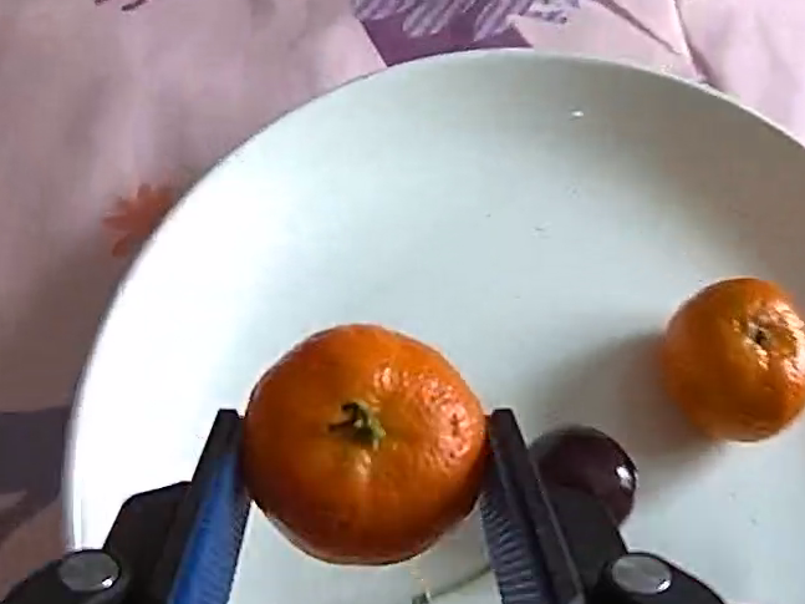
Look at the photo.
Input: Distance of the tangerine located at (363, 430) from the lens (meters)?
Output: 0.109 meters from the camera.
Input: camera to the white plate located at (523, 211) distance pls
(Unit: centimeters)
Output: Roughly 22.9 centimeters from the viewpoint.
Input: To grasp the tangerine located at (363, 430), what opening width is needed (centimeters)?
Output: Probably around 3.7 centimeters.
